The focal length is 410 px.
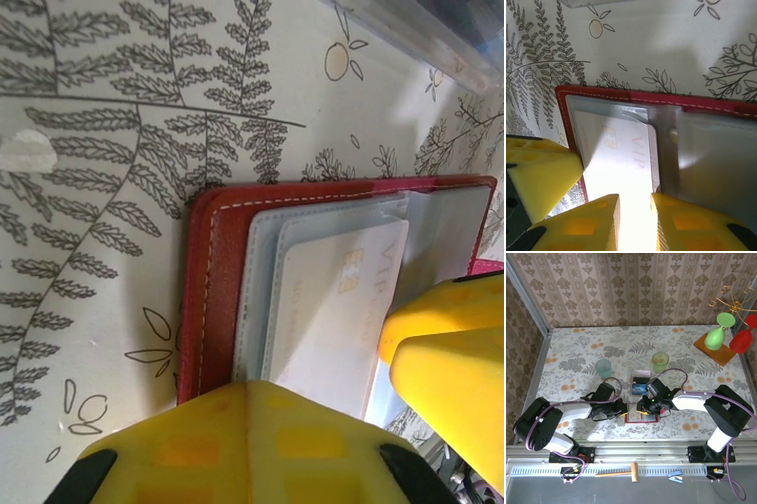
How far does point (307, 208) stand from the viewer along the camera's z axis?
0.301 ft

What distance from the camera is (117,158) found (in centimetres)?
6.3

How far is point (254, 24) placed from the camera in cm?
7.3

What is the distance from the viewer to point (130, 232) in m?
0.07

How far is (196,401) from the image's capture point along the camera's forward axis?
0.08 m

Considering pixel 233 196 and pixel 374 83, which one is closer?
pixel 233 196

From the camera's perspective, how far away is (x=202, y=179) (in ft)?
0.25

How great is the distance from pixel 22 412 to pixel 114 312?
2.1cm

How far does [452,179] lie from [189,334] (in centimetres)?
11.9

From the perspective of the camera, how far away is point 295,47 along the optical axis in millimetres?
81

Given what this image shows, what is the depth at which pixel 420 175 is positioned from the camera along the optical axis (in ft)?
0.45

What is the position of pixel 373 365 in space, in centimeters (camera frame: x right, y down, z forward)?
(4.1, 3.9, 14.1)

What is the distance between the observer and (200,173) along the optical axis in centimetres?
7.5

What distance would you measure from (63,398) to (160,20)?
0.06 m

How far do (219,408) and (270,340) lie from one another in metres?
0.02

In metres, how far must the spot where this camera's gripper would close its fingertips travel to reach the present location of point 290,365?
0.02

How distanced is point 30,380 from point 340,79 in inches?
3.43

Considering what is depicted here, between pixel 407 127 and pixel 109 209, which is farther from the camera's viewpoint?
pixel 407 127

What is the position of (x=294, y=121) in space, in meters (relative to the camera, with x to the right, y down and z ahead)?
(0.009, -0.028, 0.088)

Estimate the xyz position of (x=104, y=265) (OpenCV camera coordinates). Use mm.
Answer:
(-24, 2, 67)

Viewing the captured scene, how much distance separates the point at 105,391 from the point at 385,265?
0.09 meters

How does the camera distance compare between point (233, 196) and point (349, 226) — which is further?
point (349, 226)

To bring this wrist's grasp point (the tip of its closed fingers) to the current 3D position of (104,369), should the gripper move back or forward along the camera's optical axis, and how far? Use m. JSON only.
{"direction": "back", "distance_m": 0.020}

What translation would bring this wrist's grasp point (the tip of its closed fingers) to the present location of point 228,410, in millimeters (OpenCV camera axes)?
(-3, -5, -18)

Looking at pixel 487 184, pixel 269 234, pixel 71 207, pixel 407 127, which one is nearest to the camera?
pixel 71 207

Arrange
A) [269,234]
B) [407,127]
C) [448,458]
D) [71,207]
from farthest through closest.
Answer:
[448,458] → [407,127] → [269,234] → [71,207]

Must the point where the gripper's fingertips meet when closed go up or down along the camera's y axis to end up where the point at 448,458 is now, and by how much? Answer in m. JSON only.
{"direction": "down", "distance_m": 0.134}
